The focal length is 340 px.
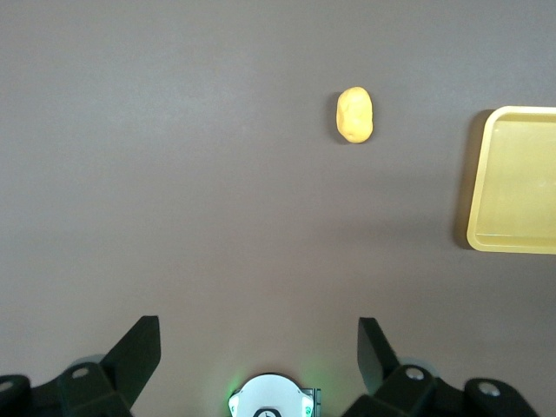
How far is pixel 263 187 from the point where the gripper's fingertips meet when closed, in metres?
0.490

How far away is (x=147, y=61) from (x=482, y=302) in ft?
2.585

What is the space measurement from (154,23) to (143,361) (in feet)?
2.049

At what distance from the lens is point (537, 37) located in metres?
0.560

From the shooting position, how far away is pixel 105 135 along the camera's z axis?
63.8 cm

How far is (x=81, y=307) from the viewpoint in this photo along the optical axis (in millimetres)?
721

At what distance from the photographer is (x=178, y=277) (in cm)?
69.1

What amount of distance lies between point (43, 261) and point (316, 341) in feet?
1.969

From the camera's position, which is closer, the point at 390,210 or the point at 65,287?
the point at 390,210

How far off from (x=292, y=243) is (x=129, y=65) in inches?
17.60

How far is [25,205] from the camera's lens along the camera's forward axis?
2.226ft

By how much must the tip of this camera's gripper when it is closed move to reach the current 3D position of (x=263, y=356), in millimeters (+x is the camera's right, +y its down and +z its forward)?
(-26, 247, 555)

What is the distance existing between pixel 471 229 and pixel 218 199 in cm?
47.2

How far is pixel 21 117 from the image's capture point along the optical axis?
0.641 metres

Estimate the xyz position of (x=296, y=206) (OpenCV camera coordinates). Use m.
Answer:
(0.031, -0.011, 0.645)

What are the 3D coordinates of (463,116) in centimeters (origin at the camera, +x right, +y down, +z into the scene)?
(32.4, -16.9, 59.3)

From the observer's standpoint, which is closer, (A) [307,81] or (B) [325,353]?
(A) [307,81]

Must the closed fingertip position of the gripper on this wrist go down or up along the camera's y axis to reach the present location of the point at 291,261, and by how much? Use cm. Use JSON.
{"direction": "down", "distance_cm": 3.5}

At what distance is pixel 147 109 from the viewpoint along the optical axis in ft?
2.042

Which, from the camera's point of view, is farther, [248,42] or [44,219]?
[44,219]

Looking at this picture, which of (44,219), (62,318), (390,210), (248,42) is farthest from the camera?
(62,318)

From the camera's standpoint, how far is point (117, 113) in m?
0.627

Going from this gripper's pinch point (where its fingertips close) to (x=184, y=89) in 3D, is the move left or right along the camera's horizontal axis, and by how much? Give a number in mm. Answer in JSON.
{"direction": "left", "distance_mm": 165}

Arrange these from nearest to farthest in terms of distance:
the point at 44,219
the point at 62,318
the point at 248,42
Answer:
the point at 248,42, the point at 44,219, the point at 62,318

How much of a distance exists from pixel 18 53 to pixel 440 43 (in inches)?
29.78

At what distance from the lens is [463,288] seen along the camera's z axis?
2.164ft

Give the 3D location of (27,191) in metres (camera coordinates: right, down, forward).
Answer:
(-0.510, -0.042, 0.672)
